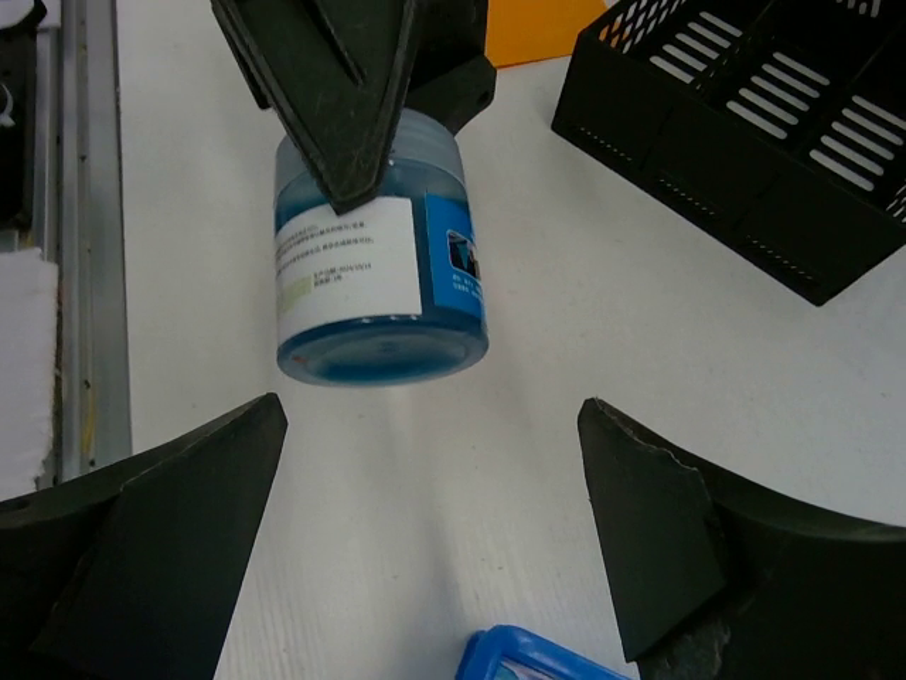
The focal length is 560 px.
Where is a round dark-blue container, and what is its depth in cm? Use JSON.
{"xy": [378, 282], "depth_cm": 14.4}
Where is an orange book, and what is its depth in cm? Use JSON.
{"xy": [527, 29], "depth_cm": 51.2}
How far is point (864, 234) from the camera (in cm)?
34.7
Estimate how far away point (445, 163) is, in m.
0.168
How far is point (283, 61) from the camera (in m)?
0.150
